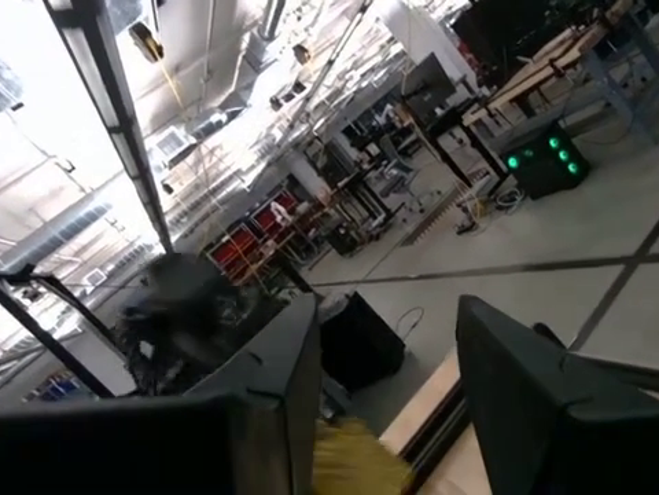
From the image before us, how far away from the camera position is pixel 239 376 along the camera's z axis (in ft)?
0.224

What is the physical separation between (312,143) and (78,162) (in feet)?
7.738

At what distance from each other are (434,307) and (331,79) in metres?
2.890

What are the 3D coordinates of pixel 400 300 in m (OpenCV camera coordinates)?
(0.660, 0.488, 4.089)

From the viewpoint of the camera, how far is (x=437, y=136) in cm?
429.7

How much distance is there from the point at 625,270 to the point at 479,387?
251.7 centimetres

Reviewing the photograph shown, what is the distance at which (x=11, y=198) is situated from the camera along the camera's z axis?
3787 mm

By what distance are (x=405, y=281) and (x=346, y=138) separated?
1849 mm

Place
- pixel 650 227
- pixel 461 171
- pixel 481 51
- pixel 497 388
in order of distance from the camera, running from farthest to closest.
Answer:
pixel 461 171 → pixel 481 51 → pixel 650 227 → pixel 497 388

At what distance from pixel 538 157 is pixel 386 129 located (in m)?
2.083

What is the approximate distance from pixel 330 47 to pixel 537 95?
2.353 metres

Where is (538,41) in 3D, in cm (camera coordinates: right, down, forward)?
(165.0, -161.5, 337.5)

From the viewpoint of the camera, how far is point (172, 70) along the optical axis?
3965 millimetres

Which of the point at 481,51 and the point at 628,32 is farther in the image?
the point at 481,51

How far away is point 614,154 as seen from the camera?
127.21 inches

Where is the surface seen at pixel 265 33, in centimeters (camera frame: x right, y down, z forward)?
(-61.7, -208.9, 437.1)

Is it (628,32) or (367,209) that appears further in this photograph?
(367,209)

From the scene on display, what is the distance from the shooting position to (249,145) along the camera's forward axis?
16.780 ft

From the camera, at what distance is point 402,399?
8.836ft

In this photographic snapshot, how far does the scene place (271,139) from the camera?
5.147 meters

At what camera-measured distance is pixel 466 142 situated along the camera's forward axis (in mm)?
4617

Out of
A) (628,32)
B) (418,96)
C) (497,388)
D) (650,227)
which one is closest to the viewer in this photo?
(497,388)

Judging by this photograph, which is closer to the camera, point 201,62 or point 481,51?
point 481,51
